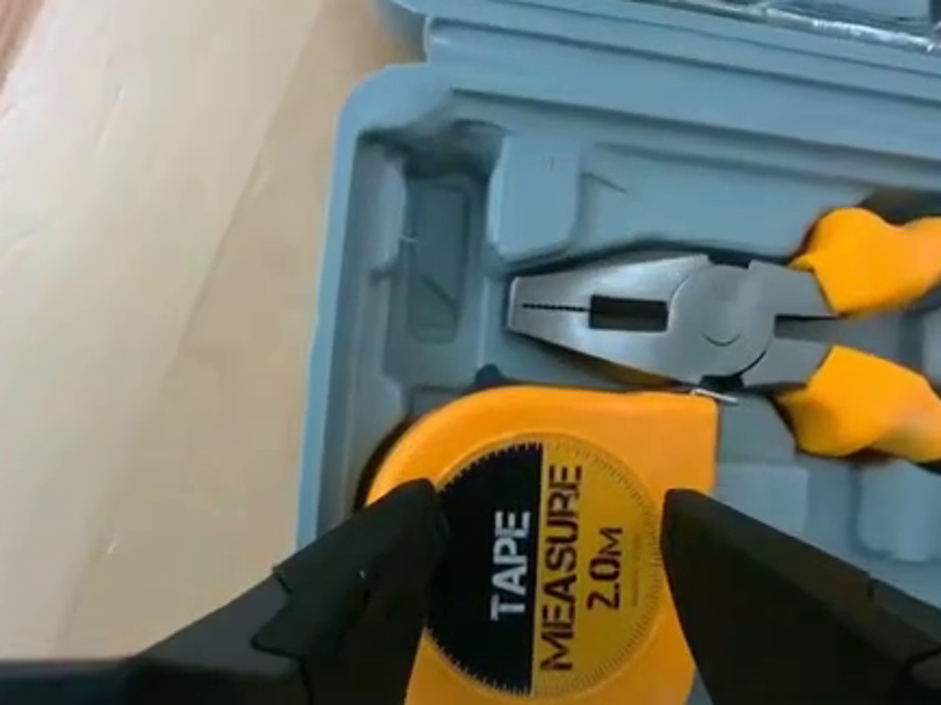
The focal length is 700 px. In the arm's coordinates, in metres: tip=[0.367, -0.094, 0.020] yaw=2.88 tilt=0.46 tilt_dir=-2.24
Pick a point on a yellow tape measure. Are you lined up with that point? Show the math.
Yellow tape measure: at (541, 647)
Where the gripper would land: (559, 517)
Gap right in the image ≈ -0.004 m
Gap up in the image ≈ -0.019 m
Image right, in the arm's axes = (cos(yaw), sin(yaw)) = (cos(2.88), sin(2.88)) = (-0.966, 0.259)
Image up, in the arm's axes = (-sin(yaw), cos(yaw)) = (-0.259, -0.966)
Move = gap right × image right + gap up × image up = -0.004 × (-0.966, 0.259) + (-0.019) × (-0.259, -0.966) = (0.009, 0.017) m
New position = tip + move = (0.367, -0.094) + (0.009, 0.017) = (0.376, -0.077) m
Length of the move = √(0.009² + 0.017²) = 0.019 m
Lined up (within 0.02 m)? 0.019 < 0.02, so yes
